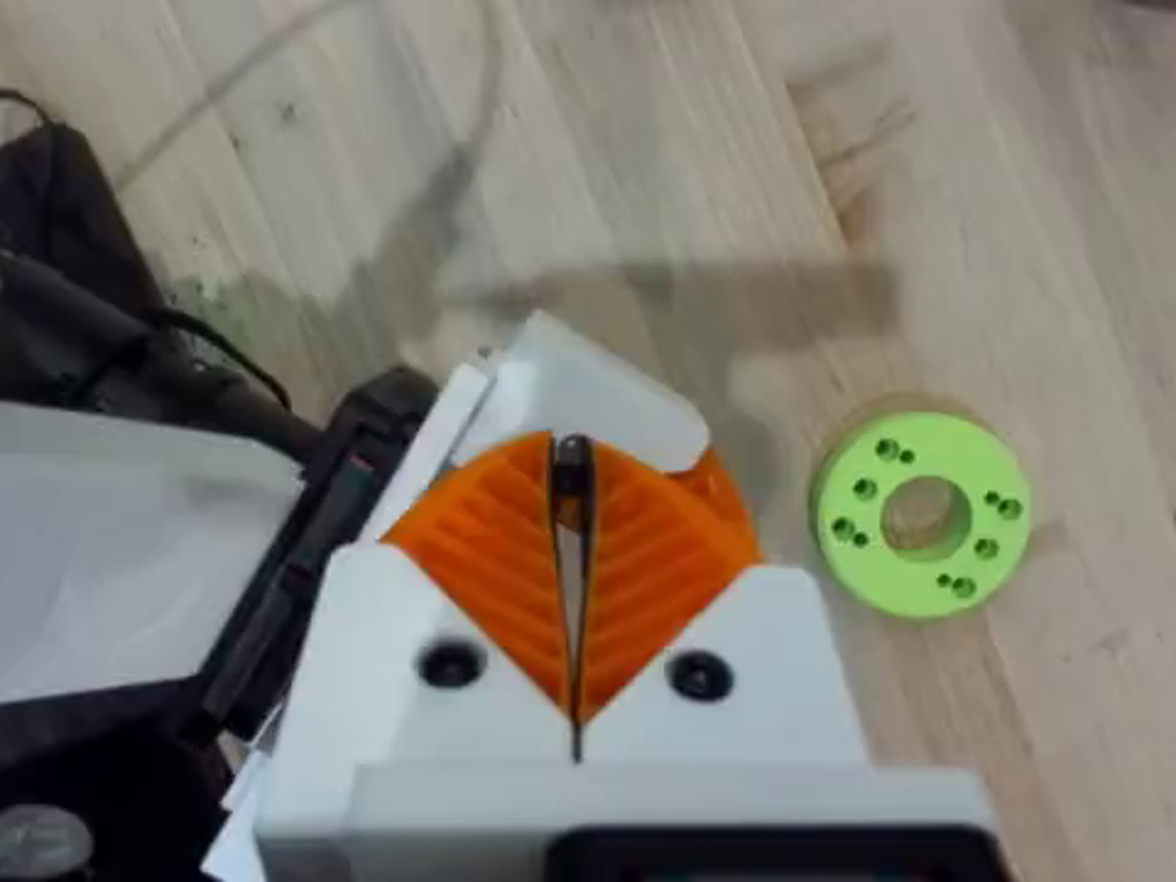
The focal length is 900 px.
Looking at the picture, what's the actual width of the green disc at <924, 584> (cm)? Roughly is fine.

9

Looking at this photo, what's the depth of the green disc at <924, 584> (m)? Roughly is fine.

0.39

